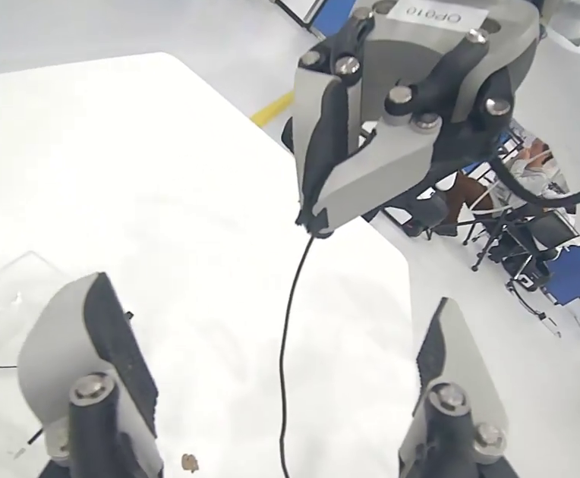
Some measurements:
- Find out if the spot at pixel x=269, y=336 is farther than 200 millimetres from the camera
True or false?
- True.
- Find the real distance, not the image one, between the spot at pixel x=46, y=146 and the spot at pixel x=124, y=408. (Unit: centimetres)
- About 35.1 centimetres.
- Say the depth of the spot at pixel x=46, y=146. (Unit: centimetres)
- About 34.0 centimetres.
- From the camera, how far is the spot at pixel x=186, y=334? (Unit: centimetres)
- About 29.5 centimetres.
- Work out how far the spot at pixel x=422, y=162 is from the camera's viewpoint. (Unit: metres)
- About 0.124 metres.
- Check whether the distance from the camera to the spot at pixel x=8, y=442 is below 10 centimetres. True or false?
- False.
